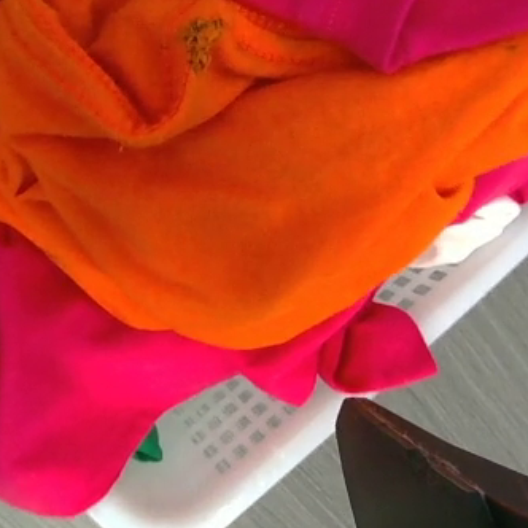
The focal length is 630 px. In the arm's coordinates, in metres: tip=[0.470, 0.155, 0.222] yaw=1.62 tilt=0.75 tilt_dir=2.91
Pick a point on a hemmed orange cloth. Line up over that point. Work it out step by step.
Hemmed orange cloth: at (213, 166)
Spot straight below the gripper: (104, 338)
Error right in the image ≈ 0.015 m
Error up in the image ≈ 0.056 m
Image right, in the arm's axes = (cos(yaw), sin(yaw)) = (cos(1.62), sin(1.62)) = (-0.049, 0.999)
Image up, in the arm's axes = (-sin(yaw), cos(yaw)) = (-0.999, -0.049)
Move = error right × image right + error up × image up = 0.015 × (-0.049, 0.999) + 0.056 × (-0.999, -0.049) = (-0.057, 0.012) m
Goal = tip + move = (0.470, 0.155) + (-0.057, 0.012) = (0.413, 0.167) m
Distance to move = √((-0.057)² + 0.012²) = 0.058 m
Lined up to begin with (within 0.02 m)? 0.058 ≥ 0.02, so no
